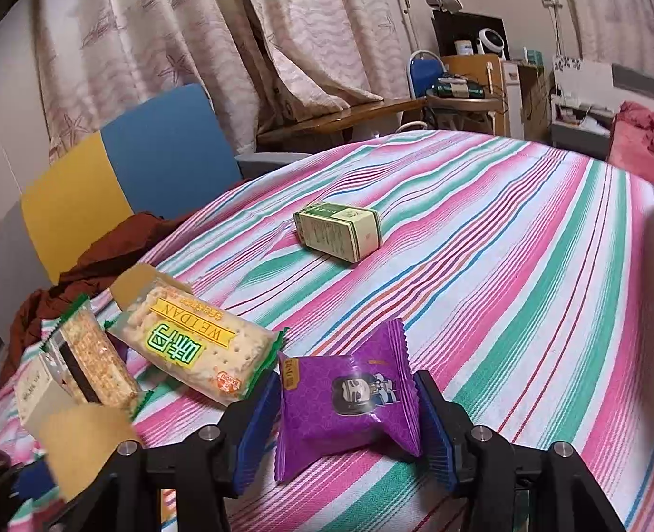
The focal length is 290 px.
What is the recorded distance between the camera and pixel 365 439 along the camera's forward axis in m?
0.088

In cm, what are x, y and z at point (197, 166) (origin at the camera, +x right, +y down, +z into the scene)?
(-41.2, -32.4, 83.2)

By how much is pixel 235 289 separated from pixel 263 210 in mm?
163

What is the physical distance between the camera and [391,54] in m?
1.208

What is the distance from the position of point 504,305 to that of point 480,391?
5.7cm

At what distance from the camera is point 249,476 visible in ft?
0.219

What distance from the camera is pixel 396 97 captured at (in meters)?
1.315

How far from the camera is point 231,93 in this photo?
0.917 metres

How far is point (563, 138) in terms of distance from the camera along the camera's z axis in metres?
1.505

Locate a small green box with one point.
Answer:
[339, 232]

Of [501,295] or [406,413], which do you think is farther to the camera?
[501,295]

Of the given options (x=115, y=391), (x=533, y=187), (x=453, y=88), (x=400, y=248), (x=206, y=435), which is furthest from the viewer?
(x=453, y=88)

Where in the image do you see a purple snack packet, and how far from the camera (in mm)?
(346, 396), 90 mm

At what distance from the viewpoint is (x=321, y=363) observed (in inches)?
4.01

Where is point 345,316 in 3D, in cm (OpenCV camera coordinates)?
(1.0, 2.9, 16.9)

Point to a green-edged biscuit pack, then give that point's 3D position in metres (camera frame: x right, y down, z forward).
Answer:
(191, 346), at (-0.073, 0.041, 0.140)

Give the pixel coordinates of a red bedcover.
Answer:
(636,149)

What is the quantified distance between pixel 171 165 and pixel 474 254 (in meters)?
0.902

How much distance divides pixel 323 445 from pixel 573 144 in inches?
97.25

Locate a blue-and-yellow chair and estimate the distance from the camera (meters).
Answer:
[127,180], 0.725 meters

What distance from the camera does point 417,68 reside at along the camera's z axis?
1381mm

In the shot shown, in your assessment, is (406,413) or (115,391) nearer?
(406,413)
